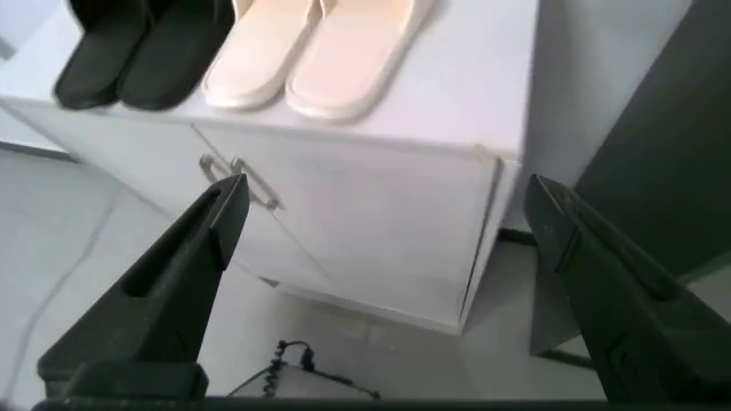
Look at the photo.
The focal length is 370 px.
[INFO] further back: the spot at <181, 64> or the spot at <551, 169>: the spot at <551, 169>
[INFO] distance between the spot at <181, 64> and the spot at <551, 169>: 0.674 m
